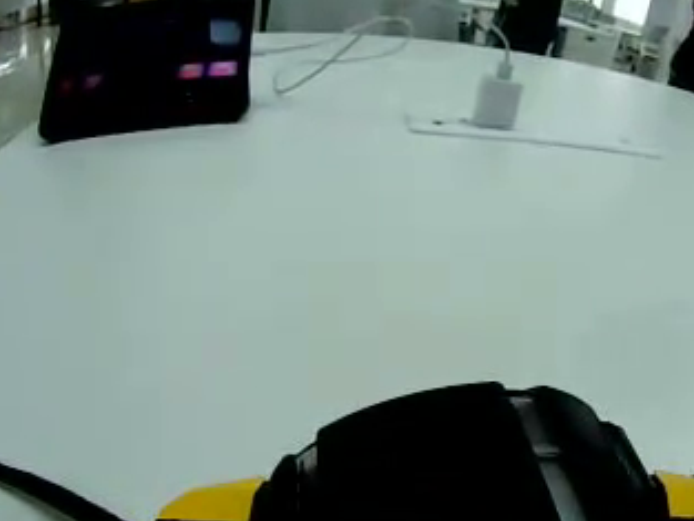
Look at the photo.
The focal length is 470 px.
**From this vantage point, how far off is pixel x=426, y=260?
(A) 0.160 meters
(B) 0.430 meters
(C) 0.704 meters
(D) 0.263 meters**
D

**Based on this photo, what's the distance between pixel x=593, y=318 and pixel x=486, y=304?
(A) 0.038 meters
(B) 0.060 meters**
B

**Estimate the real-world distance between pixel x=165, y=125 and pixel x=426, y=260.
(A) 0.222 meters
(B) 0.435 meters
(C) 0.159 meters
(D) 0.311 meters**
D

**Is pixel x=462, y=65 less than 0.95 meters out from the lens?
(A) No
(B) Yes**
B

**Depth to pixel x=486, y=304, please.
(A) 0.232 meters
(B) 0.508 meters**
A

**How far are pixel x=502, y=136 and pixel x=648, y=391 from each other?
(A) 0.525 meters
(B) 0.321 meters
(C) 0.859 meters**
B

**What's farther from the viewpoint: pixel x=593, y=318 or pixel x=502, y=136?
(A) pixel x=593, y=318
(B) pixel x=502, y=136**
B

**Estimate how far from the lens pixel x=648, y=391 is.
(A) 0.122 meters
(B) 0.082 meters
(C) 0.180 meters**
C

